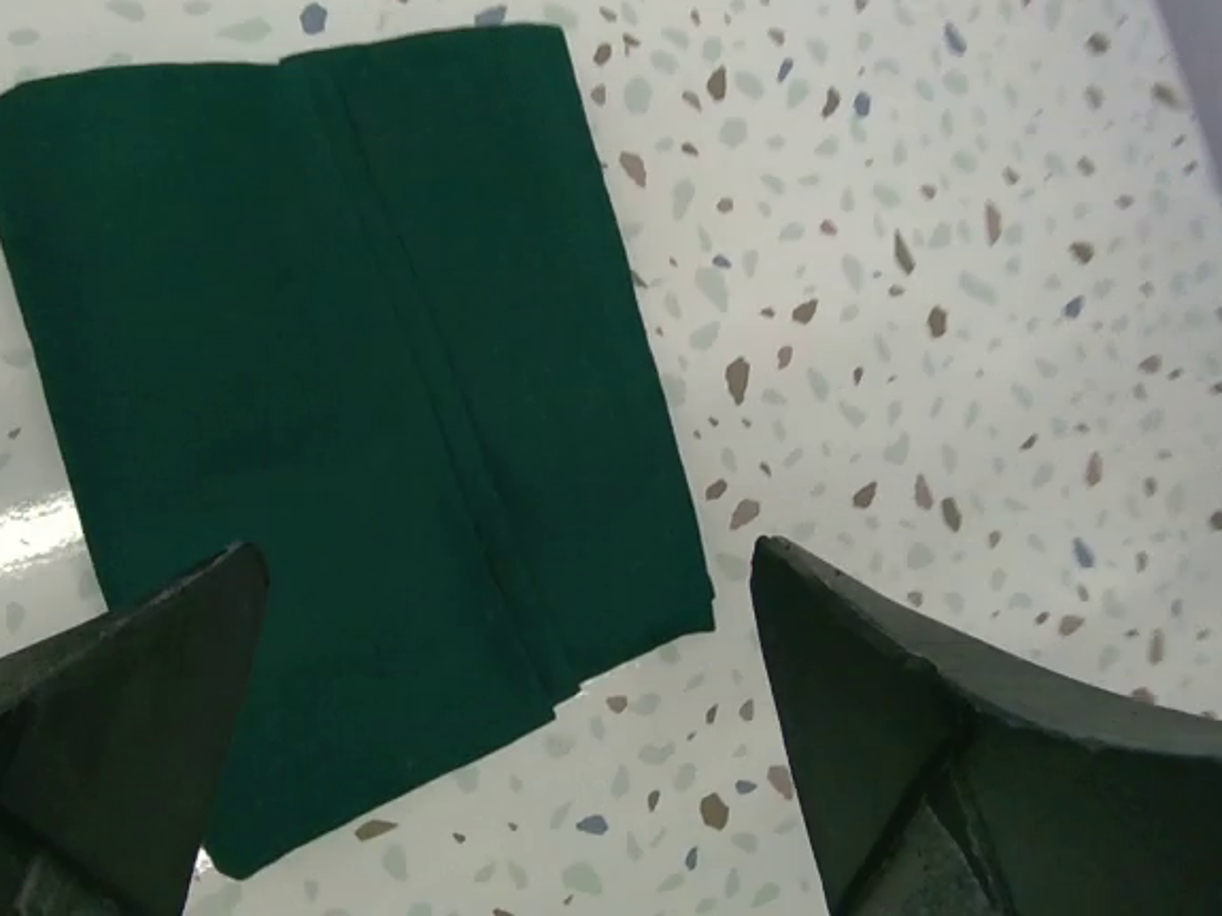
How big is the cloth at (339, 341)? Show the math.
Actual size ≈ 31.4 cm
Opposite edges: (261, 65), (459, 764)
Size in the image = √((459 − 261)² + (764 − 65)²) = 727 px
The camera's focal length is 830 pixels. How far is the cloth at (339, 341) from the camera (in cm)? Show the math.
Distance from the camera = focal length × actual size ÷ size in the image = 830 × 31.4 ÷ 727 = 35.8 cm
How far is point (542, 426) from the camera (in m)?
0.397
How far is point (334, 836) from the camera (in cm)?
35.8
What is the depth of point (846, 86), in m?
0.481
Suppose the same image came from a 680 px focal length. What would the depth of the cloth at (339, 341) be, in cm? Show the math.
Distance from the camera = focal length × actual size ÷ size in the image = 680 × 31.4 ÷ 727 = 29.4 cm
